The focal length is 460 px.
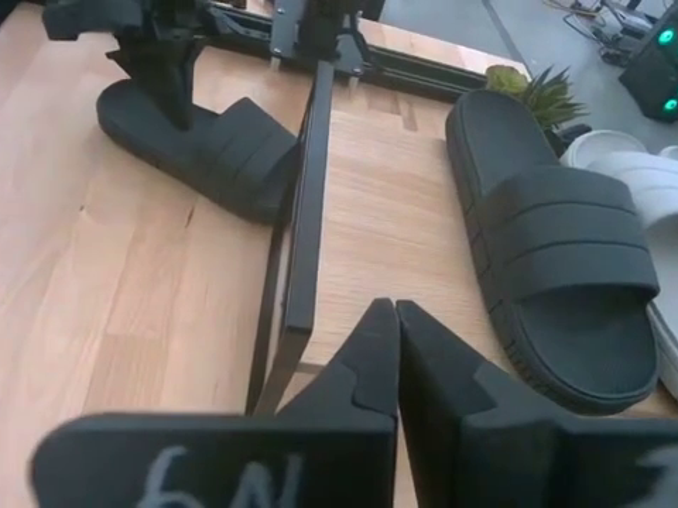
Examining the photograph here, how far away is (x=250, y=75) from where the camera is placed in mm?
568

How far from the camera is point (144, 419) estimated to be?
0.035 m

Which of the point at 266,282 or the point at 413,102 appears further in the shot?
the point at 413,102

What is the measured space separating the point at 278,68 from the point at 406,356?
580 millimetres

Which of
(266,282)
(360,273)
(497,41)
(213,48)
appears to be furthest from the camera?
(497,41)

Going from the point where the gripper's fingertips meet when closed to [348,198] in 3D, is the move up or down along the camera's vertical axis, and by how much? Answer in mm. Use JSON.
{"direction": "up", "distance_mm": 51}

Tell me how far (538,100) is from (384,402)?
59.5 centimetres

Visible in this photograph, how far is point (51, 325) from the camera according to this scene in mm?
324

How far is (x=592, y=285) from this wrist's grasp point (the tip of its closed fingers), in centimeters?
15.6

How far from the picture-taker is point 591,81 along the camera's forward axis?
3.107 metres

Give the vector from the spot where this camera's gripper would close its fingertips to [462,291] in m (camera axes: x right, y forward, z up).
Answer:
(0.056, 0.145, -0.003)

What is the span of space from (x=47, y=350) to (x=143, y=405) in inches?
2.99

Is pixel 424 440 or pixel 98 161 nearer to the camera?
pixel 424 440

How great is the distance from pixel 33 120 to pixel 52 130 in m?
0.021

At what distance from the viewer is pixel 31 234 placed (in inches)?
14.20

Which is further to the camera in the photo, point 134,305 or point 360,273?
point 134,305

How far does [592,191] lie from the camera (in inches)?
9.35

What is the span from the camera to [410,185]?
0.968ft

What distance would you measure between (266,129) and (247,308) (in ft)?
0.546

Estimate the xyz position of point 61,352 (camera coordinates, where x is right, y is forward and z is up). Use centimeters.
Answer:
(-18.9, 31.5, -6.7)

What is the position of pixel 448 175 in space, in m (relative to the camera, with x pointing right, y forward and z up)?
(0.075, 0.313, 0.054)

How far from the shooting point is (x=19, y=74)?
1.506ft

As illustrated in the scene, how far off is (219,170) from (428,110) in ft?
1.160

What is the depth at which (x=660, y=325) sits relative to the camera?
245 mm

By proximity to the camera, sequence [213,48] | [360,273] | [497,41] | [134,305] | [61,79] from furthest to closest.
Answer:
[497,41] > [213,48] > [61,79] > [134,305] > [360,273]

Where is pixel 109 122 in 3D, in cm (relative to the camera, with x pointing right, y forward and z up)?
(-21.1, 42.4, 12.1)

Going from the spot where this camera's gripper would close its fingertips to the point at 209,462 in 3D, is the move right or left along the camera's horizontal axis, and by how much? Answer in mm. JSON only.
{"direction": "left", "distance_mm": 23}
